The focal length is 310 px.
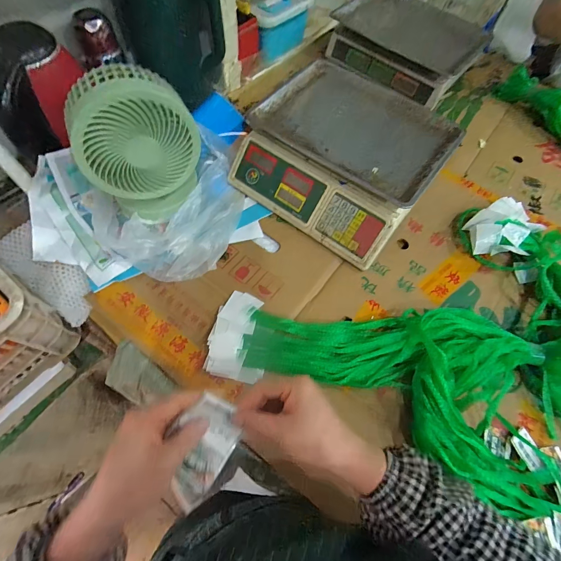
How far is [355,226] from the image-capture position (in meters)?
0.54

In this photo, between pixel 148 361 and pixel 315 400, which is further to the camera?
pixel 148 361

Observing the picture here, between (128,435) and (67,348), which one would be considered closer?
(128,435)

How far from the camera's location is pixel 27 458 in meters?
0.69

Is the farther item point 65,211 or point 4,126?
point 65,211

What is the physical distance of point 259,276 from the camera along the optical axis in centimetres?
55.0

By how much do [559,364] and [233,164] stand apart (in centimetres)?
62.7

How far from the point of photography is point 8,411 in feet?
1.62

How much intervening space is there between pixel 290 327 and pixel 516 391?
356 mm

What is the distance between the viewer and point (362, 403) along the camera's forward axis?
1.522ft

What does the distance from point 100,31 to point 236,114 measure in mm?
256

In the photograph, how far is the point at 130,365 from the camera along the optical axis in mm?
477

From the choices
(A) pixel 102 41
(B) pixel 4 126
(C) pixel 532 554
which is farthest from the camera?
(A) pixel 102 41

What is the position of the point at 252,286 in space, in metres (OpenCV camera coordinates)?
(-0.049, 0.010, 0.540)

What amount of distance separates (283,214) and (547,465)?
1.781ft

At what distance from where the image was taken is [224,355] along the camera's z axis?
1.521 ft

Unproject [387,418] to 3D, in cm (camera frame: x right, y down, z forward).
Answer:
(15.6, 20.2, 45.9)

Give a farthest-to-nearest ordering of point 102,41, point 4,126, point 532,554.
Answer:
1. point 102,41
2. point 4,126
3. point 532,554

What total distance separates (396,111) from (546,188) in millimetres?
379

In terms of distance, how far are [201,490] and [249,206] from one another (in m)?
0.47

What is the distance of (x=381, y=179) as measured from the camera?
0.53 metres

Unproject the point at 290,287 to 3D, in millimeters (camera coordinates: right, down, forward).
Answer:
(17, 12, 543)

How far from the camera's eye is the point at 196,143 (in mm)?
499
